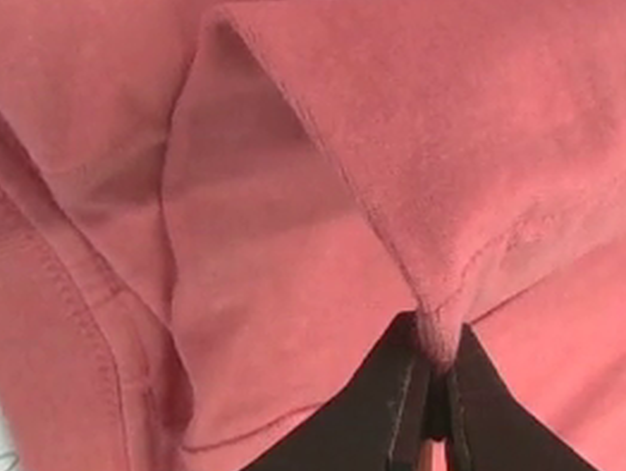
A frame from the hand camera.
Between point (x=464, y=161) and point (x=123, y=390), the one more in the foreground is point (x=464, y=161).
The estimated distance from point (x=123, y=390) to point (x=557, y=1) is 11.4 cm.
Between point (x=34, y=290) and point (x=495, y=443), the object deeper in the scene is point (x=34, y=290).
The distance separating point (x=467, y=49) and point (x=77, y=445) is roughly 11.1 cm.
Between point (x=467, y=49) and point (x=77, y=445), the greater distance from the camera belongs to point (x=77, y=445).
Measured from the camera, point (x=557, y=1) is 17.1 cm away.
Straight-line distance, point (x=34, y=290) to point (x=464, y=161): 8.3 cm.
